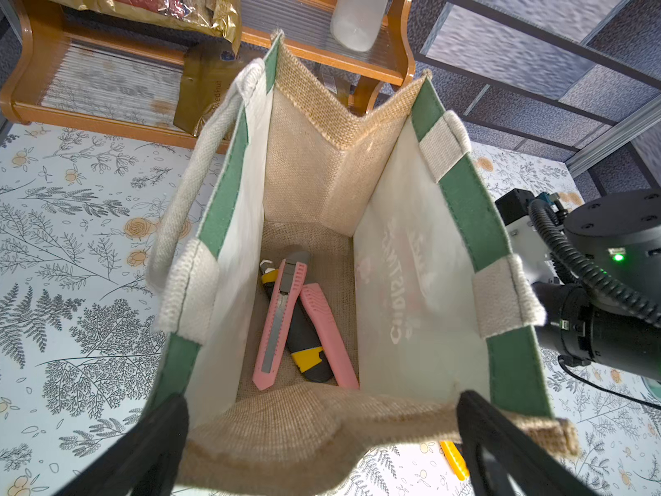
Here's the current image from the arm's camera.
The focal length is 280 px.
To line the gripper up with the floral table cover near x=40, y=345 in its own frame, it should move 27 cm to the left and 12 cm down.
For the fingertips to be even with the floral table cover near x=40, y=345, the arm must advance 14 cm.
